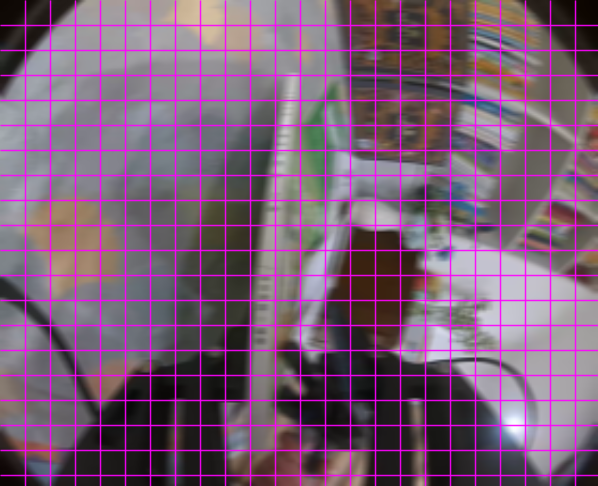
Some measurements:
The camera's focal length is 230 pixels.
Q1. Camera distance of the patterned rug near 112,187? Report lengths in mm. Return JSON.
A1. {"answer_mm": 79}

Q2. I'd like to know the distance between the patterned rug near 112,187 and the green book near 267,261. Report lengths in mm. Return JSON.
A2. {"answer_mm": 83}

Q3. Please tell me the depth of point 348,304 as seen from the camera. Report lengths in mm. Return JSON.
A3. {"answer_mm": 623}

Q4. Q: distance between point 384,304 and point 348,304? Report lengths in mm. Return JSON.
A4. {"answer_mm": 104}

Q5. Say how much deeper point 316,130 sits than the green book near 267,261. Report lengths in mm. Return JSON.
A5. {"answer_mm": 165}

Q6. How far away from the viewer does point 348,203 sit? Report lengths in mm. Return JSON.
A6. {"answer_mm": 498}

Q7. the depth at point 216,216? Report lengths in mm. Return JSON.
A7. {"answer_mm": 154}

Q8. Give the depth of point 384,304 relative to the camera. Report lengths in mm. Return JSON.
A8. {"answer_mm": 598}

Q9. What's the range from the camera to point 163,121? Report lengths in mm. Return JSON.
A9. {"answer_mm": 92}

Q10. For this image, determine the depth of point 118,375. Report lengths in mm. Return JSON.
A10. {"answer_mm": 95}

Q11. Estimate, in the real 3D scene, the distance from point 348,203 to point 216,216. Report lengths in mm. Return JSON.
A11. {"answer_mm": 394}

